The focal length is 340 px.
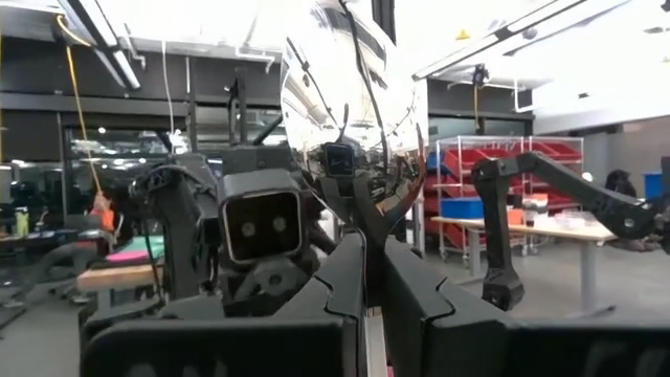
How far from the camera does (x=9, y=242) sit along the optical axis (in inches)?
116.27

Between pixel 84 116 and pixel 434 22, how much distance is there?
4013 mm

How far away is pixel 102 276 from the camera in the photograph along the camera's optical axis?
150.6cm

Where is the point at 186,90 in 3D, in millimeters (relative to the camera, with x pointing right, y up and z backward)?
(-1963, 1309, -4363)

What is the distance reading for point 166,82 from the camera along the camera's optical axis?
4.244 metres

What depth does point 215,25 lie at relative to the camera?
3.855 meters

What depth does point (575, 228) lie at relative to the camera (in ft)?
8.669

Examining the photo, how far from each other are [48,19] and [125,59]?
1.383 meters

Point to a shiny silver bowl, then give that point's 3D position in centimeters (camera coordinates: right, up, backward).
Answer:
(351, 105), at (0.4, 2.5, -9.7)

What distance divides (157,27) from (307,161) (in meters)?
4.574

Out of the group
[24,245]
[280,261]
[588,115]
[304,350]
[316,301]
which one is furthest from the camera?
[588,115]

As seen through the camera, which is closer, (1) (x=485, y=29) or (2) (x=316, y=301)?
(2) (x=316, y=301)

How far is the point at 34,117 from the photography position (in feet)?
11.962

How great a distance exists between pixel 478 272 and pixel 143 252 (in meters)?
3.390

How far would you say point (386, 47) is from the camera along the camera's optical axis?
0.096 m

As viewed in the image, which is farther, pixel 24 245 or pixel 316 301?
pixel 24 245

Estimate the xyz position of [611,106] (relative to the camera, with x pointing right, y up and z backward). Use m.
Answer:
(3.853, 1.205, -4.726)

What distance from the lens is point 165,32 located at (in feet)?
12.794
